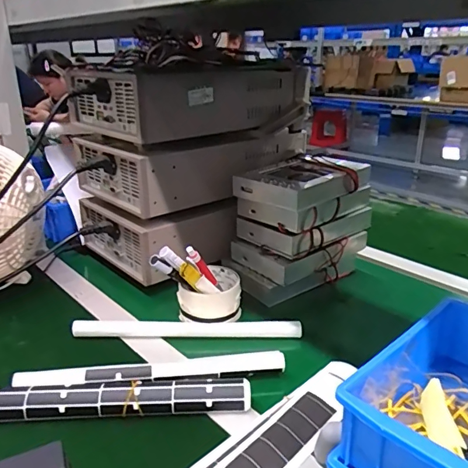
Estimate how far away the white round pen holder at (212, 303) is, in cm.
63.0
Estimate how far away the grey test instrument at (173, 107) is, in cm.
75.4
